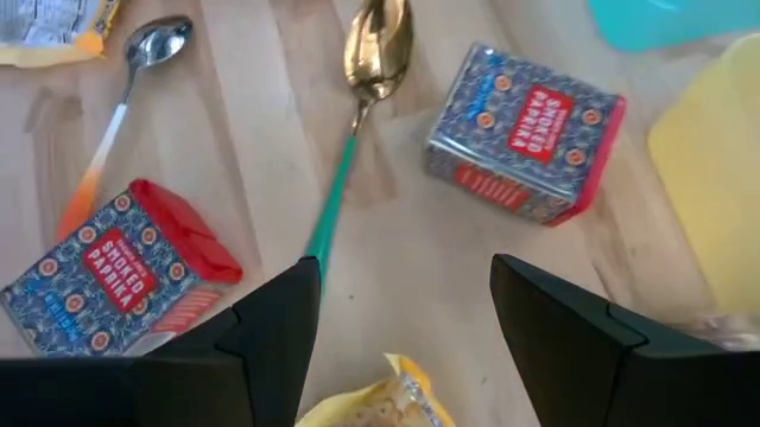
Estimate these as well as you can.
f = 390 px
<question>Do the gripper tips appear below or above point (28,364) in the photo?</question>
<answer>Above.</answer>
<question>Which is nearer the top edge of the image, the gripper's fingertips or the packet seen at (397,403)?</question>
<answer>The gripper's fingertips.</answer>
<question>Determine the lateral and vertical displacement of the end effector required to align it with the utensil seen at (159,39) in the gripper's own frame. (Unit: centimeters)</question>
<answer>Left: 14.9 centimeters, then up: 7.2 centimeters.</answer>
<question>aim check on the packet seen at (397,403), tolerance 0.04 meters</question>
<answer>No.</answer>
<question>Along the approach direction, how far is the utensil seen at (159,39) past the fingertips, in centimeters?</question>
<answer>17.0 centimeters.</answer>
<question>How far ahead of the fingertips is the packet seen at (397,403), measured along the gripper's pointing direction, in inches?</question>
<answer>1.2 inches.</answer>
